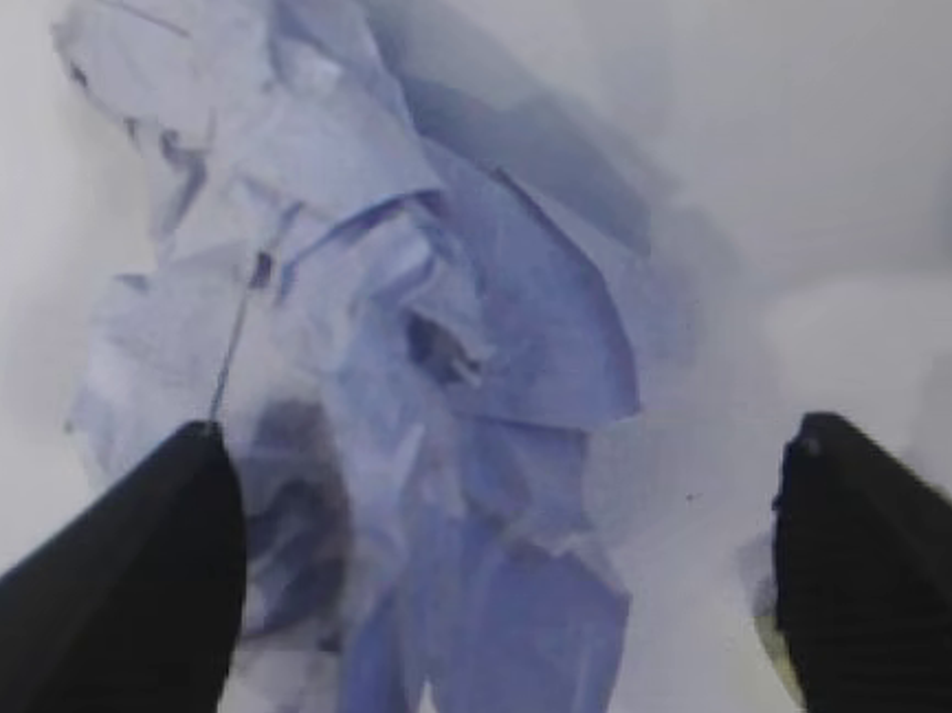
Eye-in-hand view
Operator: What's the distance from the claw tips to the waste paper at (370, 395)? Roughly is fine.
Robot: The fingertips are 1 in from the waste paper at (370, 395).
